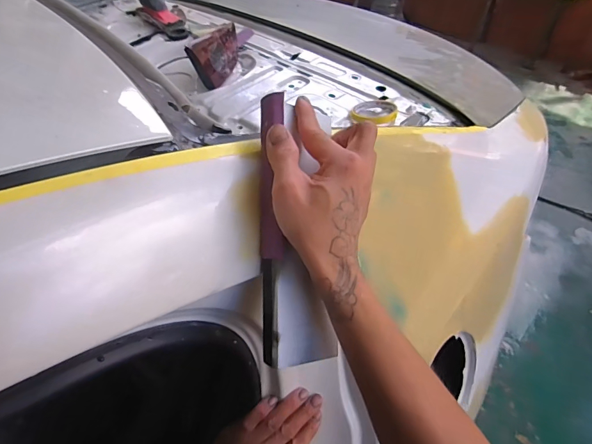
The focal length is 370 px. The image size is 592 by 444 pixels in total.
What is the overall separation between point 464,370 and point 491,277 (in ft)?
0.534

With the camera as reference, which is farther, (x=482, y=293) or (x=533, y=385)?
(x=533, y=385)

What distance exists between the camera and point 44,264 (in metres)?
0.312

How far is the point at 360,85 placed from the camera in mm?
856

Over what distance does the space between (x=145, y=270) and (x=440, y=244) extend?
0.394 metres

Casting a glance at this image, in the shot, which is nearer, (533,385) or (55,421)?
(55,421)

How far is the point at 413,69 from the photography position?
0.919 meters

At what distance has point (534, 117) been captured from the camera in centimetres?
89.8

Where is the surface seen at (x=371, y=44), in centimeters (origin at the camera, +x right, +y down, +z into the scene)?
(19.3, -46.0, 98.6)

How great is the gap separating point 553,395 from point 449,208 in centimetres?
137.8

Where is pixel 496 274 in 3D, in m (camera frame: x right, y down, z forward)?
(0.334, 0.088, 0.652)

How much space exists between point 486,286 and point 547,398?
121.9 cm

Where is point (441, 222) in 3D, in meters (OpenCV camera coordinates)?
(0.205, 0.000, 0.550)

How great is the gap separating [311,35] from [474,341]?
844 millimetres

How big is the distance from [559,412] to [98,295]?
5.677 feet

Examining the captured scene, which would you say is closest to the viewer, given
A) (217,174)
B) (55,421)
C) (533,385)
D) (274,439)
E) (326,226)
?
(326,226)

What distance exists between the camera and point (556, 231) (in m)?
1.954

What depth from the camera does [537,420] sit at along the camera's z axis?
4.505 ft

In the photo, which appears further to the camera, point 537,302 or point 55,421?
point 537,302

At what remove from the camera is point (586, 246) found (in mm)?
1862

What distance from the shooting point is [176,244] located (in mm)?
400

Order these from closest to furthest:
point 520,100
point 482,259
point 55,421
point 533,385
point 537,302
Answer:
point 482,259 < point 55,421 < point 520,100 < point 533,385 < point 537,302

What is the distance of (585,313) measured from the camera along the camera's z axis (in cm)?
171.3
